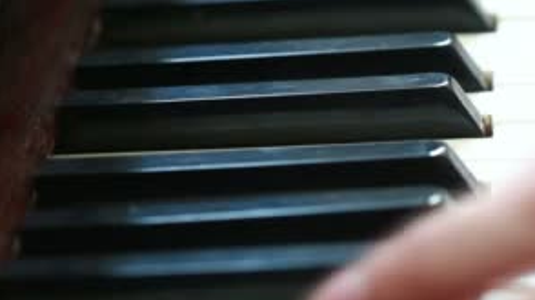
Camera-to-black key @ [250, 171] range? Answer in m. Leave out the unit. 0.426
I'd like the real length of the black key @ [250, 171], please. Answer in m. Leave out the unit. 0.083
